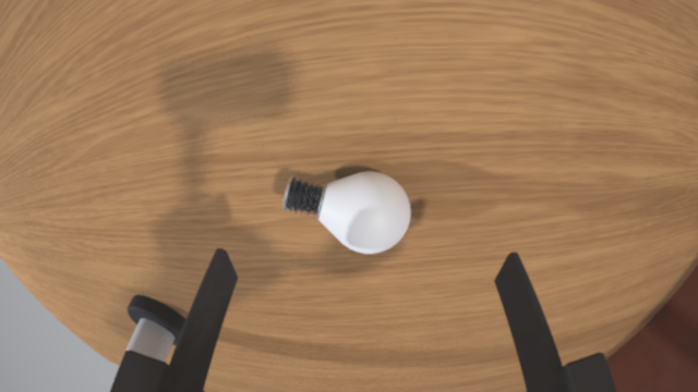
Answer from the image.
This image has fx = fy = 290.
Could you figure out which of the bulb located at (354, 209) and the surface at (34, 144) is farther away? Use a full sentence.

In this photo, of the bulb located at (354, 209) and the surface at (34, 144), the more distant one is the surface at (34, 144).

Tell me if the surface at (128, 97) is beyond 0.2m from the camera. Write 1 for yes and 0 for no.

0

